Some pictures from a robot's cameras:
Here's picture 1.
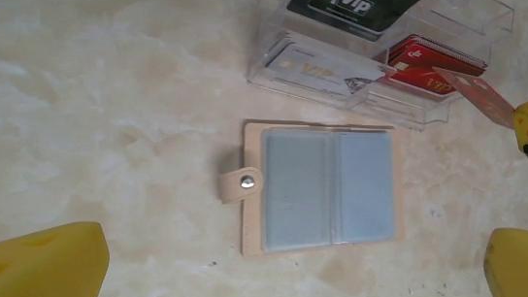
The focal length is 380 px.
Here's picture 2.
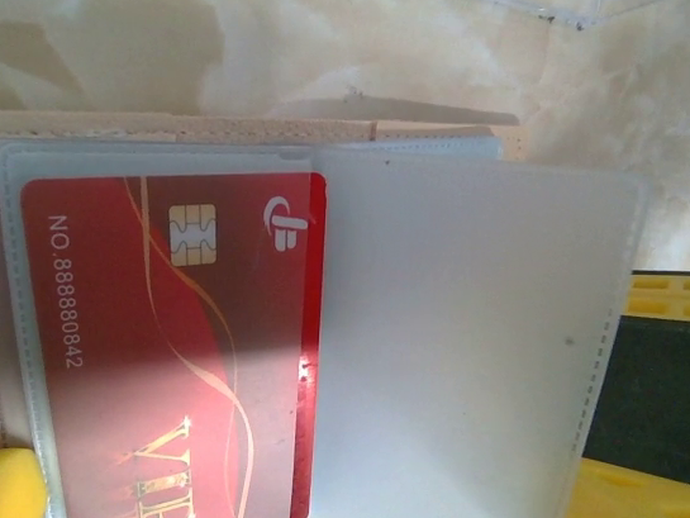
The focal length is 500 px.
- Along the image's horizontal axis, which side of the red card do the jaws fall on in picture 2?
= right
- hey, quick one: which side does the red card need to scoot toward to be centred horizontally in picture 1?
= left
